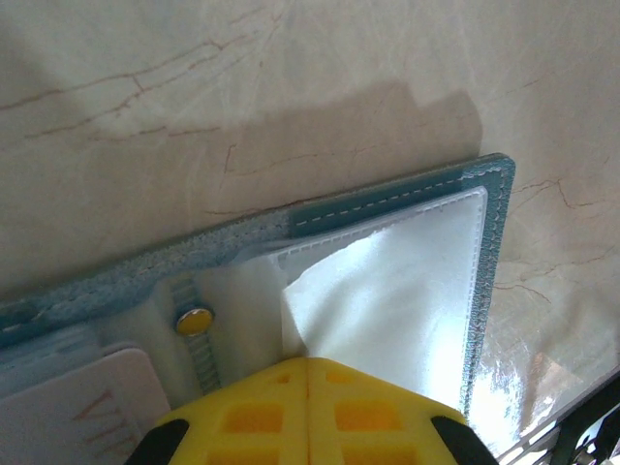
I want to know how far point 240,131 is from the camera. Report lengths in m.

0.063 m

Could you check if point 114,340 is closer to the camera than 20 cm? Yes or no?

yes

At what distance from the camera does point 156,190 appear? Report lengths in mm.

61 mm

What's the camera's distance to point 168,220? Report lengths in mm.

64 mm

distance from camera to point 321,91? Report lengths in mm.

67 mm

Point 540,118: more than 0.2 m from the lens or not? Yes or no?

no

